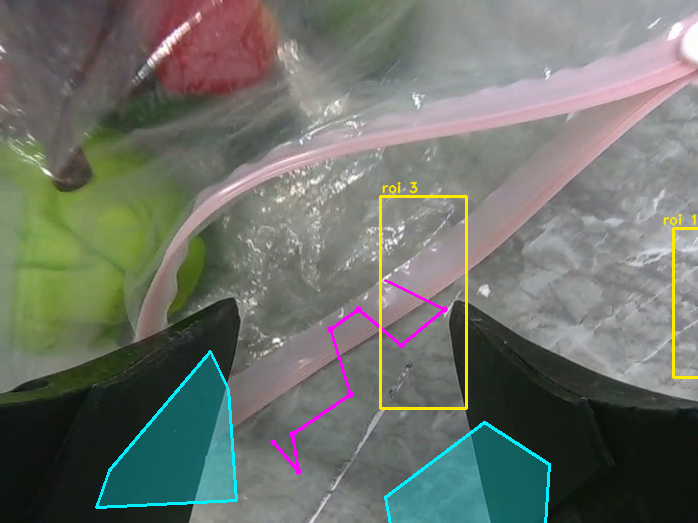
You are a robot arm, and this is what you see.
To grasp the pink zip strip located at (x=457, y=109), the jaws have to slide right.
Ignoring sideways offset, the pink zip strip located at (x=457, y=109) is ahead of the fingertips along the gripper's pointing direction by eight centimetres.
